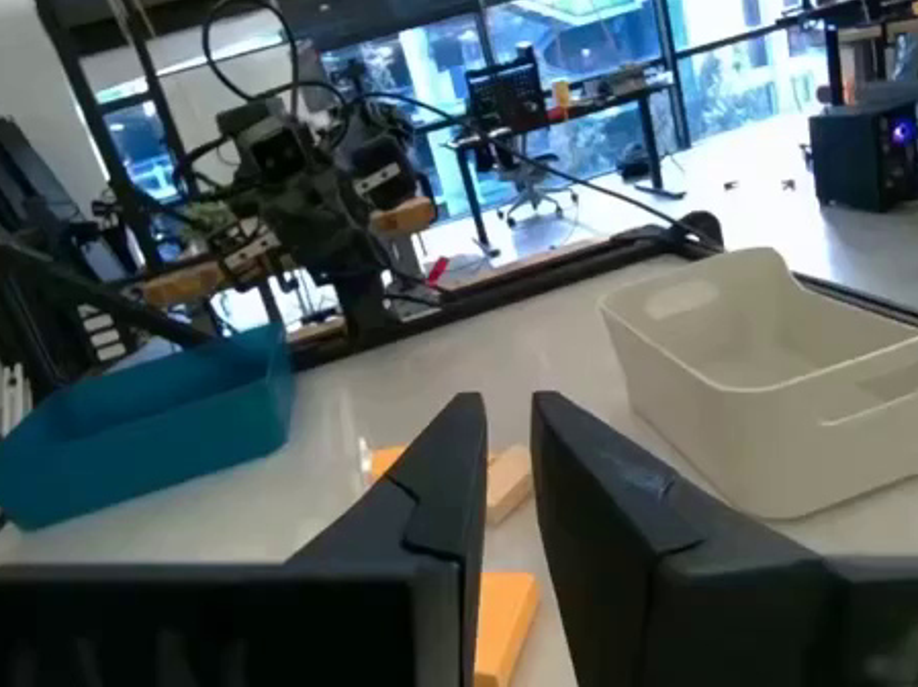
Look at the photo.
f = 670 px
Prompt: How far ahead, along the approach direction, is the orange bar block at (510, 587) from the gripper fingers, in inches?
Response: 6.5

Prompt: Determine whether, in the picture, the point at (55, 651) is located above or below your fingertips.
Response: below

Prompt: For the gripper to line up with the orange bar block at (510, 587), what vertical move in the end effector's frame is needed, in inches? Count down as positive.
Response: +7.3

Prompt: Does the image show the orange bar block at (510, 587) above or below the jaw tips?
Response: below

